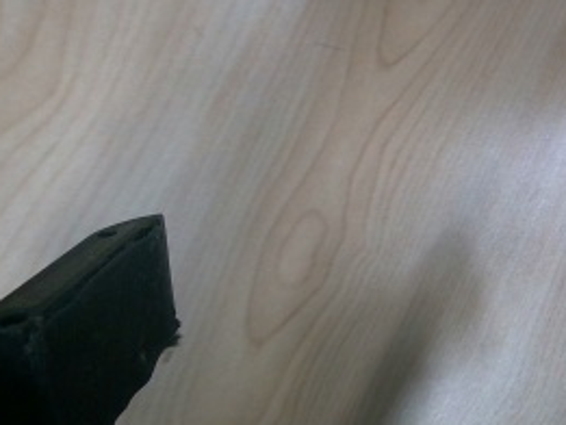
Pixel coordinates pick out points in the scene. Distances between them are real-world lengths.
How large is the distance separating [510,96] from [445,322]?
0.078m

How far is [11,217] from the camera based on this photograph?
163 millimetres

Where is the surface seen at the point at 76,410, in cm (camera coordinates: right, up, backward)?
(-2.8, -2.8, -6.9)

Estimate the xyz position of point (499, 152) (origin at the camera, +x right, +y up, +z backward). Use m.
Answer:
(0.071, 0.020, -0.147)

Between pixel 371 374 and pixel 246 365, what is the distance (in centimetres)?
3.9

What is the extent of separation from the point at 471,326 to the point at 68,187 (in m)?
0.136

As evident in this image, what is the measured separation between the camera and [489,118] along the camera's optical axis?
0.488 ft

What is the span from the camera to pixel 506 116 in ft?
0.486

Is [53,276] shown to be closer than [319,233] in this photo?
Yes

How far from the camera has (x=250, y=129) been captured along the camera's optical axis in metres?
0.158

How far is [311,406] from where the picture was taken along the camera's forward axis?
14.4 cm

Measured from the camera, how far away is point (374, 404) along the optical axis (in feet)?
0.463

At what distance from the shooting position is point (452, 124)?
0.150 meters

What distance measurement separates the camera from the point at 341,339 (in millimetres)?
145

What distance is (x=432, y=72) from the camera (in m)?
0.153

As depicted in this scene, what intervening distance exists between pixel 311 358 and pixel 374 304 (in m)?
0.026

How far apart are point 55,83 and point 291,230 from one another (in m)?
0.093

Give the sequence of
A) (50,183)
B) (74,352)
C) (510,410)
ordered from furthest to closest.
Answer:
1. (50,183)
2. (510,410)
3. (74,352)

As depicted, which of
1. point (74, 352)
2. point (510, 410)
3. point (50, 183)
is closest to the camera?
point (74, 352)

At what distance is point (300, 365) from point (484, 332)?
0.192ft

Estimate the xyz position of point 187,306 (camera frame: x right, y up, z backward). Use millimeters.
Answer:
(-29, -30, -152)

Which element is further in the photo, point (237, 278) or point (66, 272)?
point (237, 278)

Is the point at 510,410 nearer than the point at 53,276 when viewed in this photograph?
No
